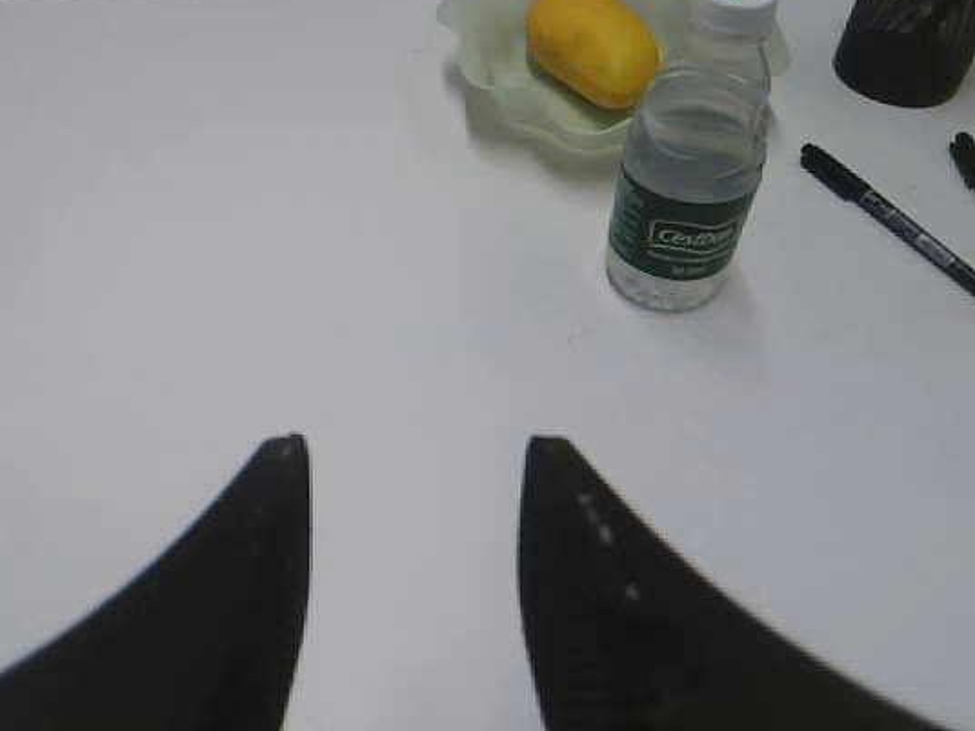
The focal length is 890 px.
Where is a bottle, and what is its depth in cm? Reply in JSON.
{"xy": [693, 153], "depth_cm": 38.8}
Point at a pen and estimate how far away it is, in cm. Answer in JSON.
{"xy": [819, 162], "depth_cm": 52.8}
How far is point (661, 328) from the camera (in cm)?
44.9
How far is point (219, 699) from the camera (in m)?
0.070
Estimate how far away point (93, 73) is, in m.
0.615
